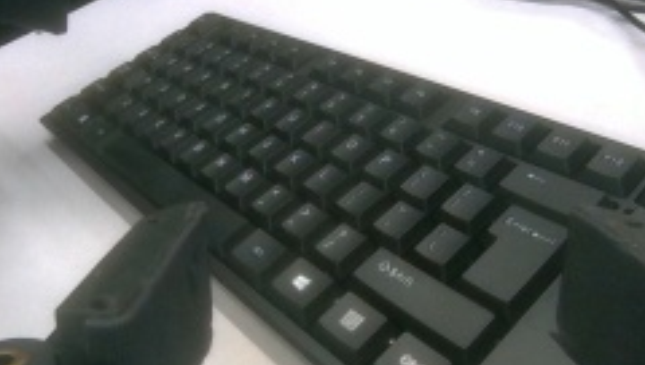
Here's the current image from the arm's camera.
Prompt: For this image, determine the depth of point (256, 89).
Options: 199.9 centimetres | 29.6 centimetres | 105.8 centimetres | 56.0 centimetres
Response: 29.6 centimetres

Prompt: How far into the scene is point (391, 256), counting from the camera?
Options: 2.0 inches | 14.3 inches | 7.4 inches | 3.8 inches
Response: 7.4 inches

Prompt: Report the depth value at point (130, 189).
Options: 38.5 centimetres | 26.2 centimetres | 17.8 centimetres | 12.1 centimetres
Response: 26.2 centimetres

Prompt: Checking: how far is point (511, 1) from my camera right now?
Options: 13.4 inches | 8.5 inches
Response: 13.4 inches

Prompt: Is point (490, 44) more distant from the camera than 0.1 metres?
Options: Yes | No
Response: Yes

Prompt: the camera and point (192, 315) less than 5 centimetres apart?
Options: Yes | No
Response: No

